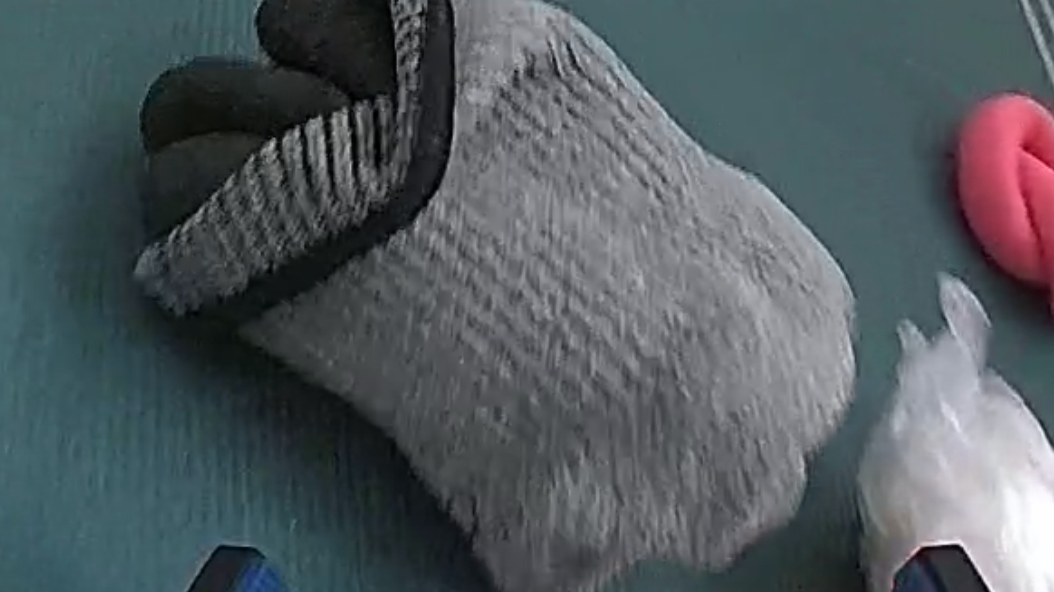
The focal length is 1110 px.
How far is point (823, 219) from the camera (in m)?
0.225
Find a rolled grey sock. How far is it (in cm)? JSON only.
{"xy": [520, 294], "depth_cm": 13.1}
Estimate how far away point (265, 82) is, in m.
0.136
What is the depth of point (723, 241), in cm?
14.5
